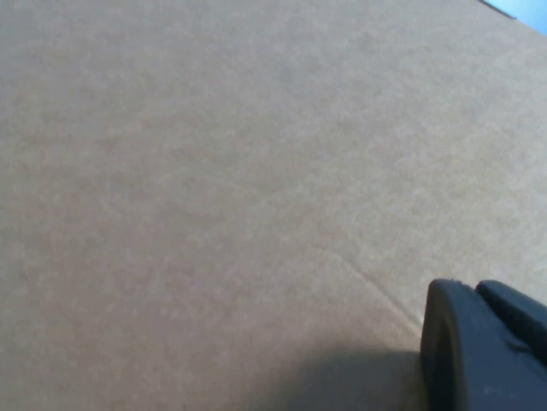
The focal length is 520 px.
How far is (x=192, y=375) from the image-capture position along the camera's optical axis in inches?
6.57

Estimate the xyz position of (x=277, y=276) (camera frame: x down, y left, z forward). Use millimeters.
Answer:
(25, -1, 195)

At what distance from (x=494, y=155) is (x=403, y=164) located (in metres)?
0.045

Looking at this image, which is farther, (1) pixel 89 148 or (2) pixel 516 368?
(1) pixel 89 148

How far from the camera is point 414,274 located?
0.659ft

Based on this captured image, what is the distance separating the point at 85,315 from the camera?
0.174 metres

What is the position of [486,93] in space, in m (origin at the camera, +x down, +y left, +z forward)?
(-0.060, -0.110, 0.272)

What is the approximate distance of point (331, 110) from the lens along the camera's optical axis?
255 millimetres

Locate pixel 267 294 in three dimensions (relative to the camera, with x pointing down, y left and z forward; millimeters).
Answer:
(31, 3, 190)

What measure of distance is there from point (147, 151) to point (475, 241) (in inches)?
5.62

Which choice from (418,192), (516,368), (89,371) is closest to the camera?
(516,368)

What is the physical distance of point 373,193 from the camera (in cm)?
22.4

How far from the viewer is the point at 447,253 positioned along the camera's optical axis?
20.8 cm

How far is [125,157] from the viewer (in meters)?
0.221

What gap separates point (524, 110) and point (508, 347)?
0.694ft

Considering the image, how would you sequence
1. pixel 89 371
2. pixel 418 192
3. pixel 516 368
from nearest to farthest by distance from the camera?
pixel 516 368 < pixel 89 371 < pixel 418 192

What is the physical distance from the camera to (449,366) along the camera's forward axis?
0.328 ft

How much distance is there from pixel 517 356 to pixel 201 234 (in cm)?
13.6

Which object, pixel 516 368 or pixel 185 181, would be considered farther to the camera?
pixel 185 181

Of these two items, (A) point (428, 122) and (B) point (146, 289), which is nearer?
(B) point (146, 289)

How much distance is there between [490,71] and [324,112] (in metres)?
0.101

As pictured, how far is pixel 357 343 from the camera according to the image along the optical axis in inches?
7.13

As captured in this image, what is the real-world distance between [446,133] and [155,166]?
13.8cm
